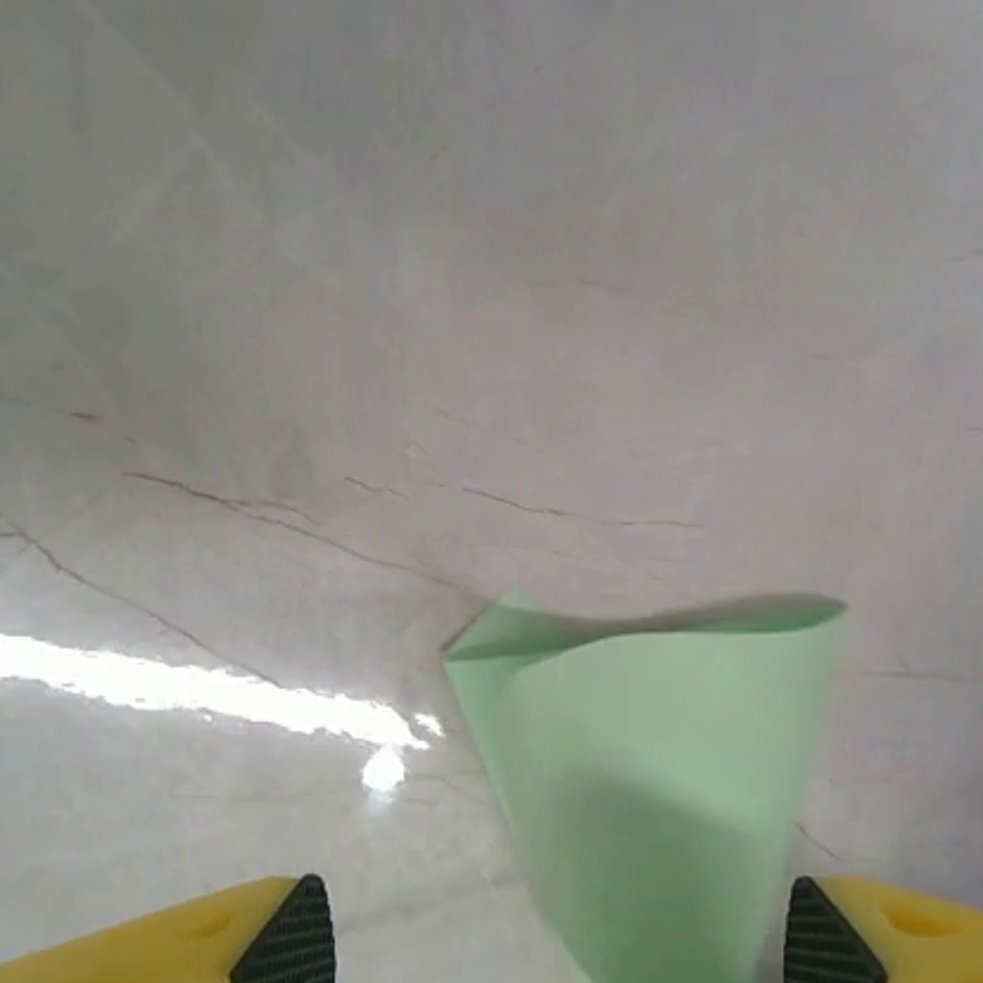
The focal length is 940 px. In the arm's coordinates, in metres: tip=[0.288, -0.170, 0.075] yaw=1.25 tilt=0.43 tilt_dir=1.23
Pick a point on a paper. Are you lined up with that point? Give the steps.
Paper: at (644, 753)
Going straight down, the gripper lands at: (383, 637)
Error right in the picture ≈ 0.047 m
Error up in the picture ≈ -0.037 m
Picture right, in the arm's axes = (cos(yaw), sin(yaw)) = (cos(1.25), sin(1.25)) = (0.315, 0.949)
Picture up, in the arm's axes = (-sin(yaw), cos(yaw)) = (-0.949, 0.315)
Move = error right × picture right + error up × picture up = 0.047 × (0.315, 0.949) + (-0.037) × (-0.949, 0.315) = (0.050, 0.033) m
Target = tip + move = (0.288, -0.170) + (0.050, 0.033) = (0.338, -0.137) m
Distance to move = √(0.050² + 0.033²) = 0.060 m
Lined up (within 0.02 m)? 0.060 ≥ 0.02, so no
